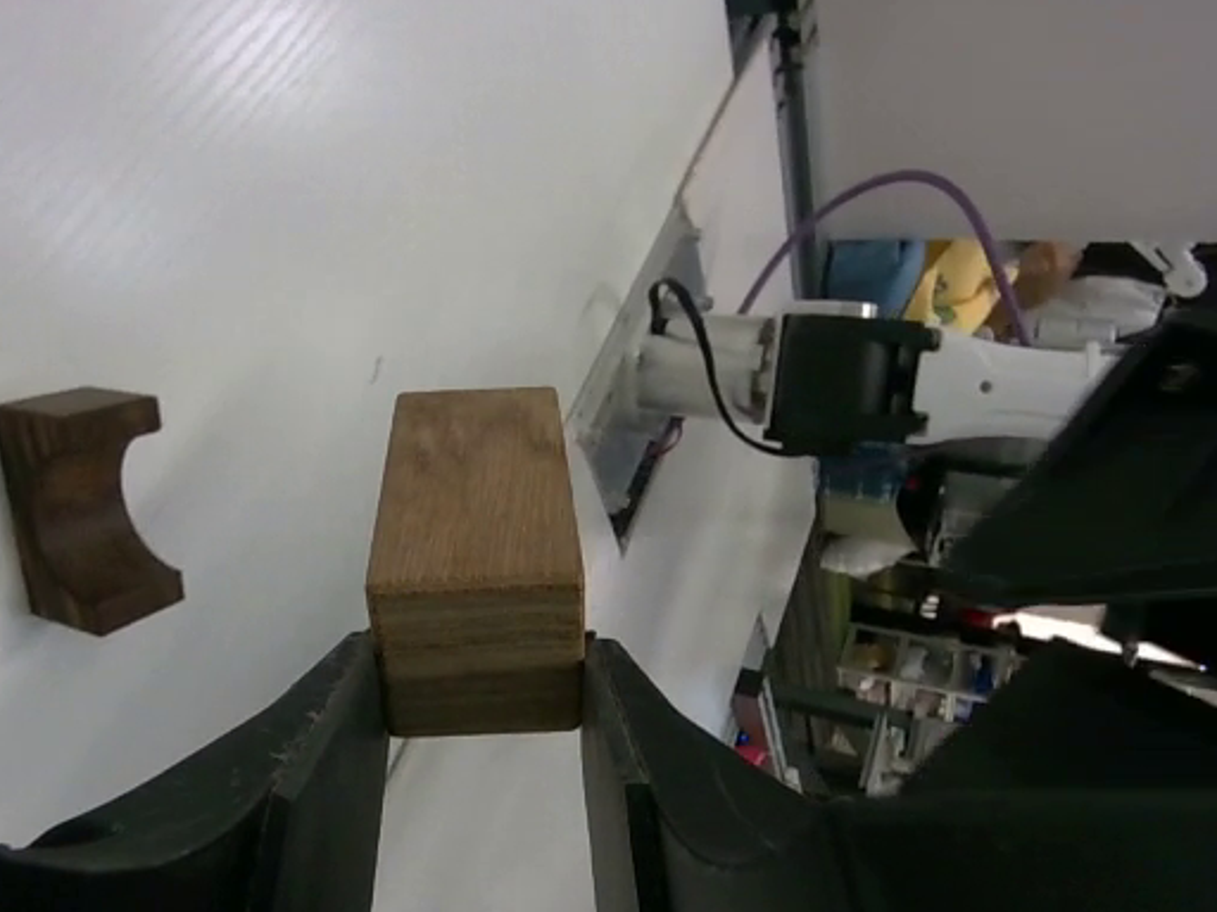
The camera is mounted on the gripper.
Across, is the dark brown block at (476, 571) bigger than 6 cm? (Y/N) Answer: N
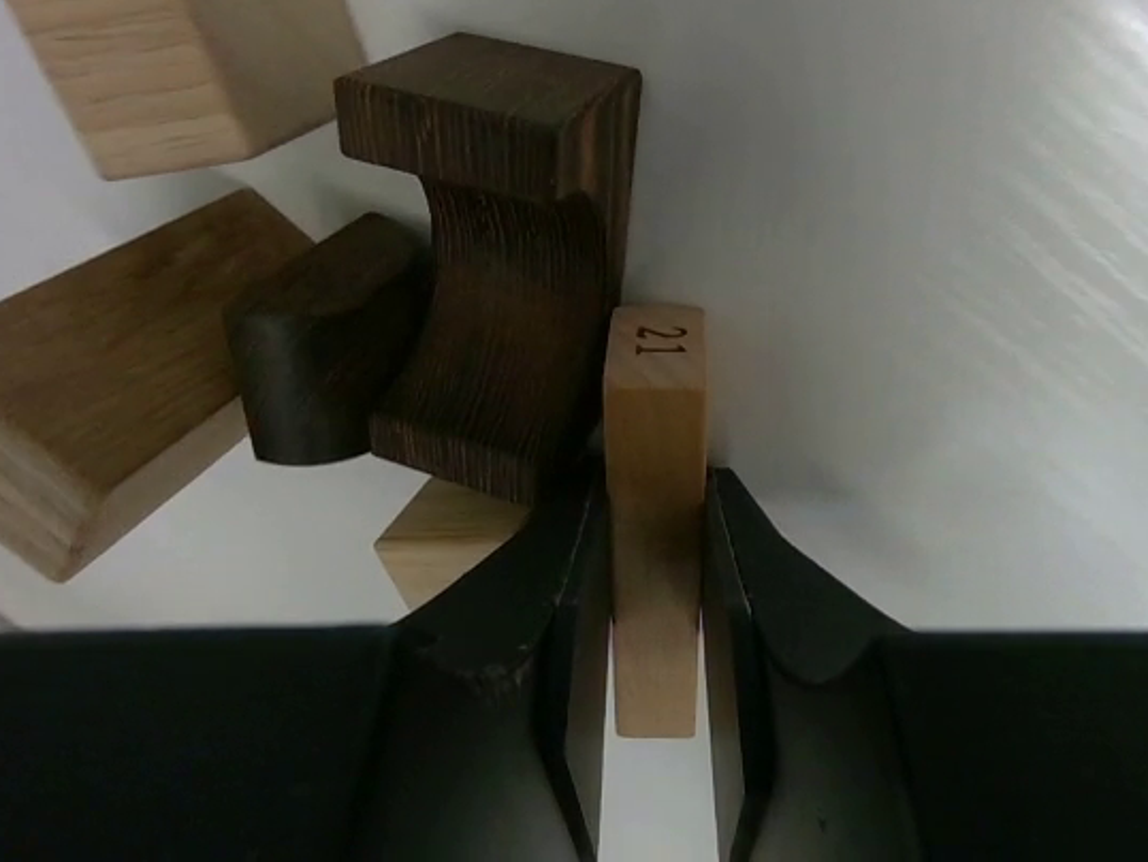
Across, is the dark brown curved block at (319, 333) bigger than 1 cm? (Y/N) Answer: Y
